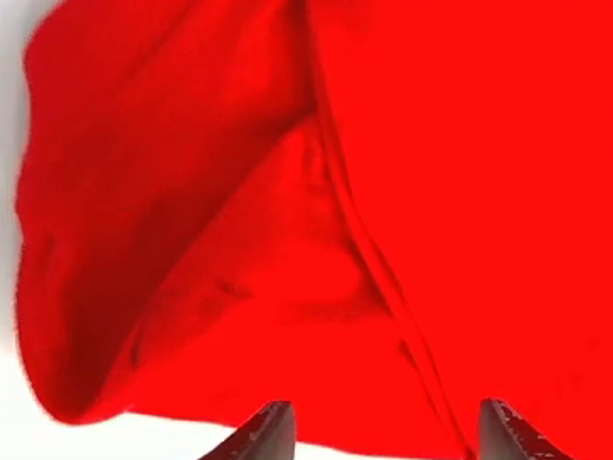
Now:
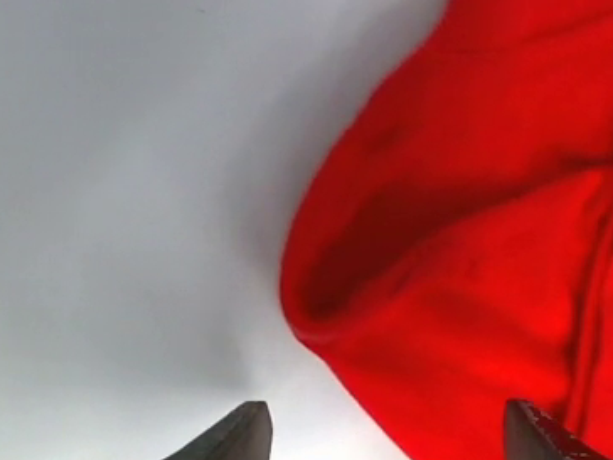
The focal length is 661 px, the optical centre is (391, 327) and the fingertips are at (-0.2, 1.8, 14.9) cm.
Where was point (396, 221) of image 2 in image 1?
[114, 293]
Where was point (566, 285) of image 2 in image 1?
[331, 241]
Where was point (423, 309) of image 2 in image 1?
[186, 348]
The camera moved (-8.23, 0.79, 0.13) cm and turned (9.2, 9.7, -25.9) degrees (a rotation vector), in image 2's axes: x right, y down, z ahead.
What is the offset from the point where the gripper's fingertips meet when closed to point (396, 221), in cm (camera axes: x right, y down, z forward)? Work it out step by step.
In image 1: (114, 293)
Lens distortion: small
Corrected for the turn = (114, 293) rotated by (-9.2, -9.7, 25.9) degrees = (2, 244)
Disparity in x = 2 - 396 = -394 px
Pixels from centre = 2 - 391 = -389 px
Depth = (focal length * move right - pixels from centre * move ahead) / disparity = (661 * (-8.23) - (-389) * 0.13) / (-394) = (-5440.03 - (-50.57)) / (-394) = -5389.46 / (-394) = 13.7 cm
Right of the camera = (x - centre x) * depth / focal length = (396 - 391) * 13.7 / 661 = 0.1 cm
Down from the camera = (y - centre y) * depth / focal length = (221 - 327) * 13.7 / 661 = -2.2 cm
From the fingertips = (right, down, depth) - fingertips = (0.1, -2.2, 13.7) - (-0.2, 1.8, 14.9) = (0.3, -4.0, -1.2) cm
Is that point where the fingertips would close? no
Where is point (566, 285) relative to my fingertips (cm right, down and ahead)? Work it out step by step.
In image 1: (331, 241)
Lens distortion: small
Corrected for the turn = (331, 241) rotated by (-9.2, -9.7, 25.9) degrees = (241, 300)
Disparity in x = 241 - 566 = -325 px
Pixels from centre = 241 - 391 = -150 px
Depth = (focal length * move right - pixels from centre * move ahead) / disparity = (661 * (-8.23) - (-150) * 0.13) / (-325) = (-5440.03 - (-19.5)) / (-325) = -5420.53 / (-325) = 16.7 cm
Right of the camera = (x - centre x) * depth / focal length = (566 - 391) * 16.7 / 661 = 4.4 cm
Down from the camera = (y - centre y) * depth / focal length = (285 - 327) * 16.7 / 661 = -1.1 cm
From the fingertips = (right, down, depth) - fingertips = (4.4, -1.1, 16.7) - (-0.2, 1.8, 14.9) = (4.6, -2.9, 1.8) cm
Is that point where the fingertips would close? no
